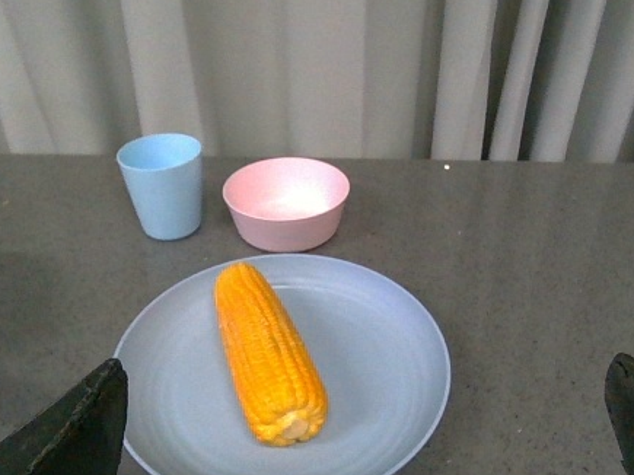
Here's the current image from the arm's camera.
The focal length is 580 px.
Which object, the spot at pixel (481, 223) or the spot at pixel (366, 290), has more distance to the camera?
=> the spot at pixel (481, 223)
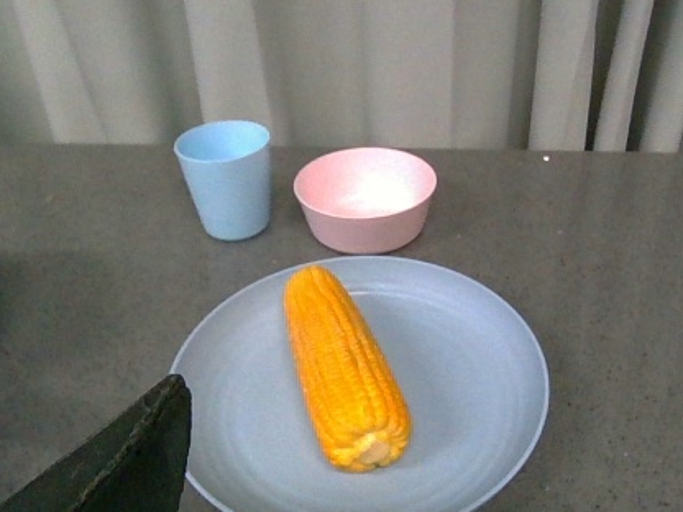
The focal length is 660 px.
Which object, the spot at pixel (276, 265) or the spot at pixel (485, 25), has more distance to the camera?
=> the spot at pixel (485, 25)
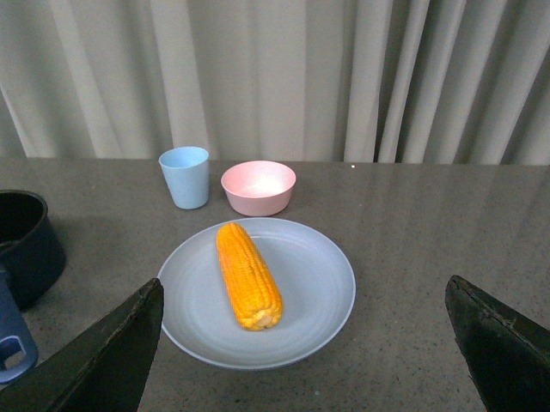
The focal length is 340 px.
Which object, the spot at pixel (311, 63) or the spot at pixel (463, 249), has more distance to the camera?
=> the spot at pixel (311, 63)
